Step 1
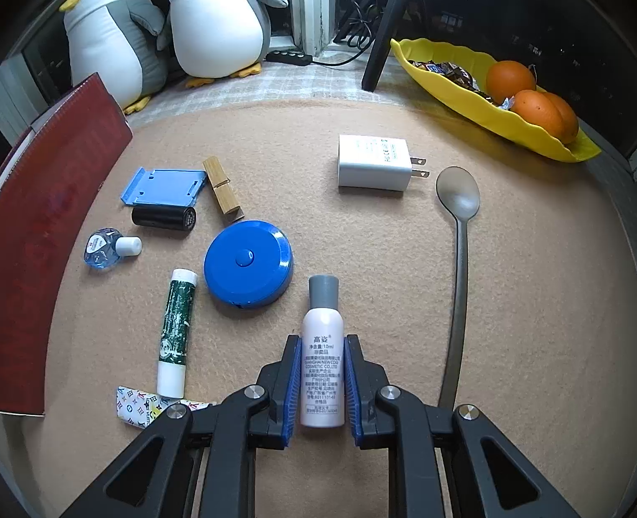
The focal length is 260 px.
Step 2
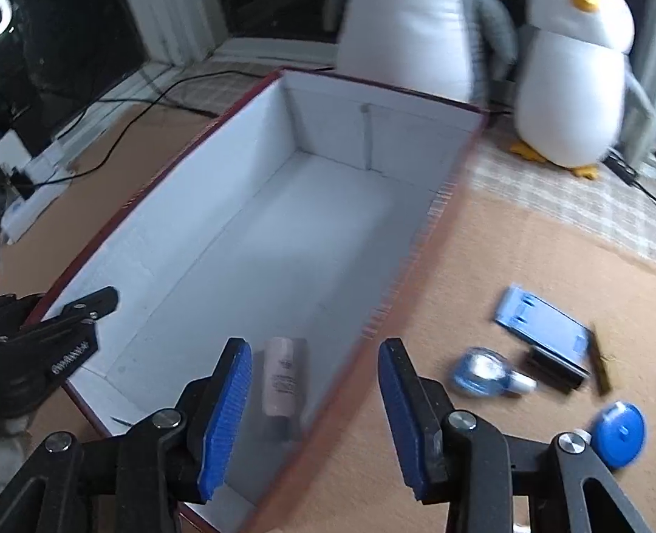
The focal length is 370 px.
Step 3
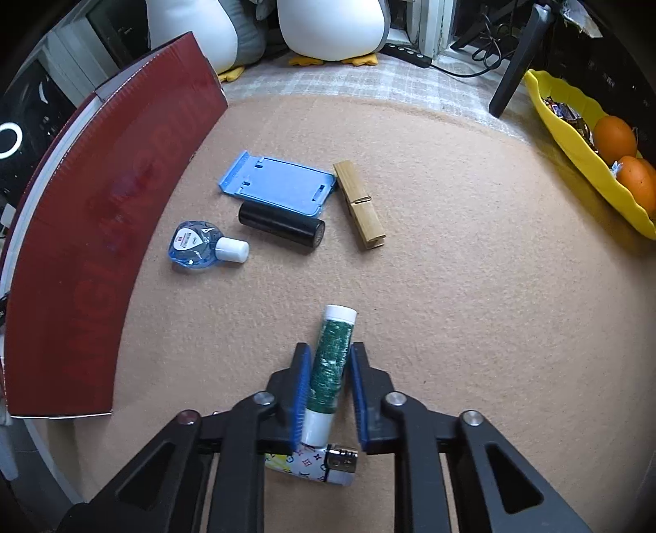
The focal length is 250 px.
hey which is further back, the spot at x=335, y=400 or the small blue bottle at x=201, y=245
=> the small blue bottle at x=201, y=245
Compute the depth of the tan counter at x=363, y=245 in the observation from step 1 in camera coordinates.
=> approximately 15.0 cm
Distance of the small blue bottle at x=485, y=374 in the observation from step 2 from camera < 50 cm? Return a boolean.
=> true
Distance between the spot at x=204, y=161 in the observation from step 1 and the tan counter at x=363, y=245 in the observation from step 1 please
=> approximately 13.0 cm
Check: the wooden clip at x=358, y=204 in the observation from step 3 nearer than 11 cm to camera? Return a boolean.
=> false
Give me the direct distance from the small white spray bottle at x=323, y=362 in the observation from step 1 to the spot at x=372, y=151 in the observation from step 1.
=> approximately 12.7 cm
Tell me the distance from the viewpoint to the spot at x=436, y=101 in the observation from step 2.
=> approximately 26.3 cm
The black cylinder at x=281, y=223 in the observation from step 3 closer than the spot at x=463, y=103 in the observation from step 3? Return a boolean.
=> true
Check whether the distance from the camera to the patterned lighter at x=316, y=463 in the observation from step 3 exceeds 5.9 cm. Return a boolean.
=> true
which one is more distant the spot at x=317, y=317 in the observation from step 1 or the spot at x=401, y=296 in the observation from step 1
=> the spot at x=401, y=296 in the observation from step 1
